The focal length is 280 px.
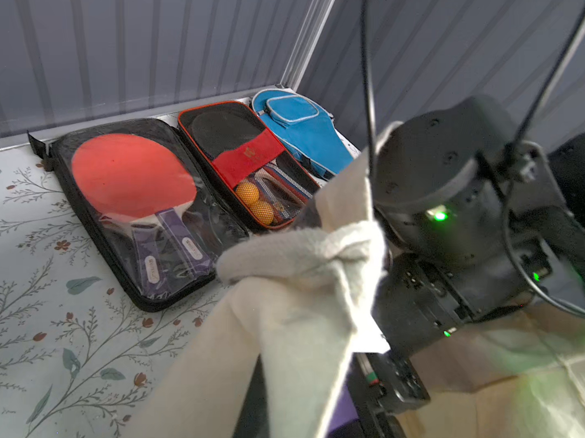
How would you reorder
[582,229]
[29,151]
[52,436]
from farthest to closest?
1. [29,151]
2. [52,436]
3. [582,229]

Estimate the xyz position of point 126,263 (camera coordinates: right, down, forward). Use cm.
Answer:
(-19.1, 4.7, 30.6)

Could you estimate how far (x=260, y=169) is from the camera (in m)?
0.478

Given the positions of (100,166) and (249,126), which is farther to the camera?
(249,126)

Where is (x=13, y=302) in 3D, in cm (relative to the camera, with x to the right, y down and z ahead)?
(-28.1, 7.8, 26.1)

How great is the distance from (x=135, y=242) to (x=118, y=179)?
9.4 cm

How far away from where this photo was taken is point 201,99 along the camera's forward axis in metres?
0.587

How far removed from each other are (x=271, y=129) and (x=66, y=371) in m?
0.465

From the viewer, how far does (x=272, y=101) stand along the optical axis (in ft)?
1.975

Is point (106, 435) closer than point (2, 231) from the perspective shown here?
Yes

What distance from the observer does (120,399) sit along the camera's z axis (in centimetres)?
26.1

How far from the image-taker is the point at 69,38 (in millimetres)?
340

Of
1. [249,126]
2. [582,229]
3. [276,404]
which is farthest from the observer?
[249,126]

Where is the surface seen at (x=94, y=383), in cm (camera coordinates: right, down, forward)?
(-19.1, 14.8, 25.8)

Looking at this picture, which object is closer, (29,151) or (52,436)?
(52,436)

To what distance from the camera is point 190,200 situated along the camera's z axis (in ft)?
1.284

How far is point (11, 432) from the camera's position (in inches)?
8.62

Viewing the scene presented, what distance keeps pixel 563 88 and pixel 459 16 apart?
218 millimetres

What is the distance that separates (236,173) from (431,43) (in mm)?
491

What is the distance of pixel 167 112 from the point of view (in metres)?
0.516

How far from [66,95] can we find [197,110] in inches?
7.63

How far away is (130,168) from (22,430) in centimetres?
27.6

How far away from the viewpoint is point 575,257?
0.498 ft
